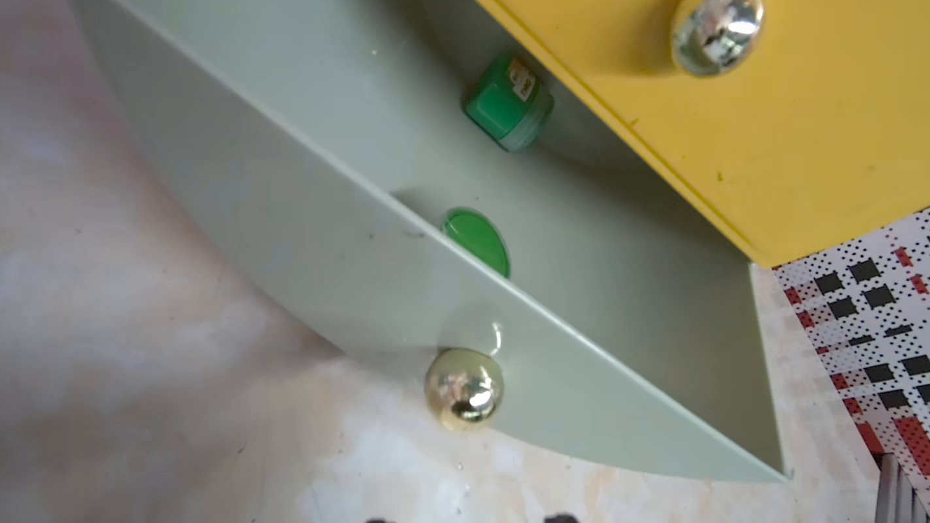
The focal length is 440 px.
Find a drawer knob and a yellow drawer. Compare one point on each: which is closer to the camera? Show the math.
Drawer knob: at (717, 19), depth ≈ 10.7 cm
Yellow drawer: at (861, 116), depth ≈ 13.0 cm
Compare the depths: 10.7 < 13.0
Answer: drawer knob
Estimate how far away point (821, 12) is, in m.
0.112
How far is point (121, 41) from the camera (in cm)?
7.0
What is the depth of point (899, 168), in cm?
14.1
